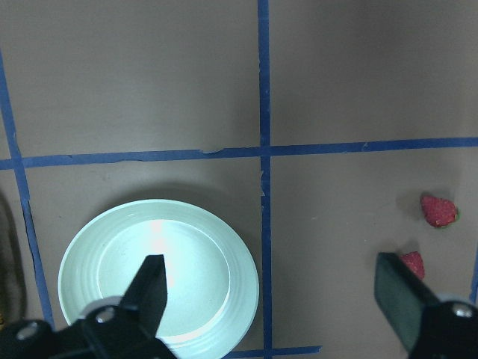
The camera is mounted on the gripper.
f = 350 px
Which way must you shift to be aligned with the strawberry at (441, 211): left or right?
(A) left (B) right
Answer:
B
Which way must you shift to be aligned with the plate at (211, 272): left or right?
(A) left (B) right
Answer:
A
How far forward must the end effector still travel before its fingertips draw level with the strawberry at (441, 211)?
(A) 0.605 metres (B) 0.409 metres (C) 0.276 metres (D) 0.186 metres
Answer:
D
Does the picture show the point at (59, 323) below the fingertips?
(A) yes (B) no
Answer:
A
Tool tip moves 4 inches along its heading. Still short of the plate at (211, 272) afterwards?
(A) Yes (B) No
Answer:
A
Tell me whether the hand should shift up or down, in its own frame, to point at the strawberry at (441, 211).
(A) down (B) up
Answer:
A
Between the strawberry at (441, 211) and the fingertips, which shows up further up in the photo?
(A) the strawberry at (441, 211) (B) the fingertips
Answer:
A
